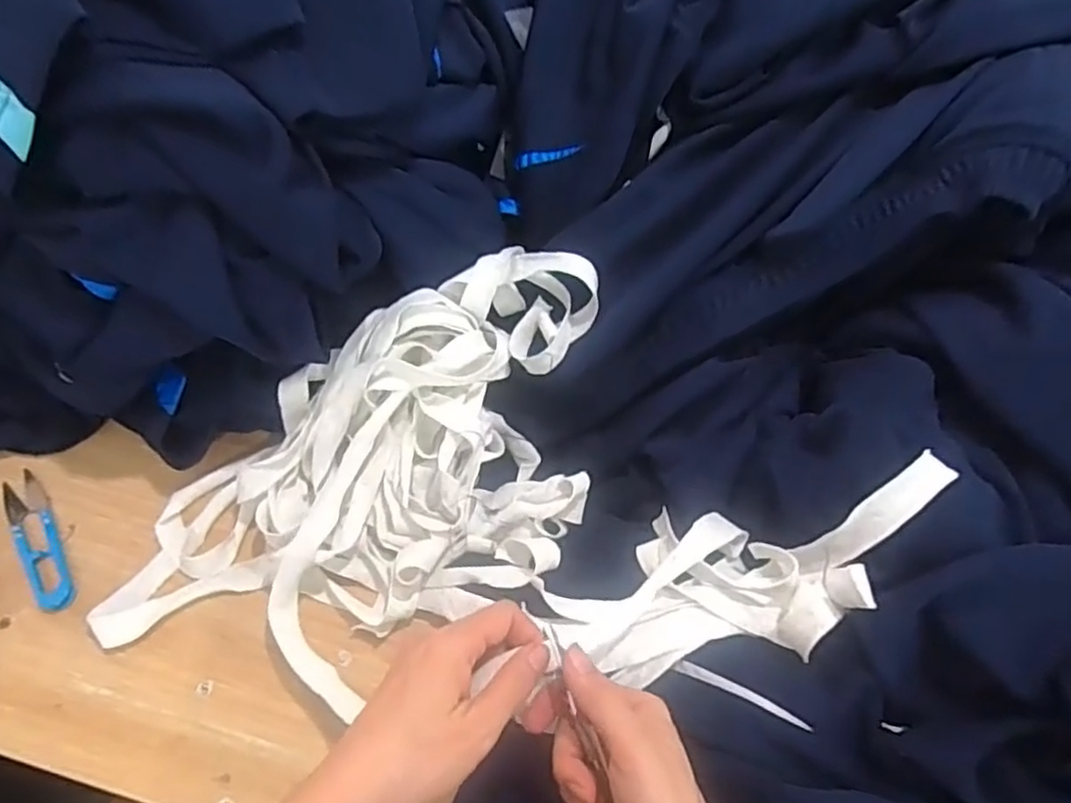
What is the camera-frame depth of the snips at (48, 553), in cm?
50.7
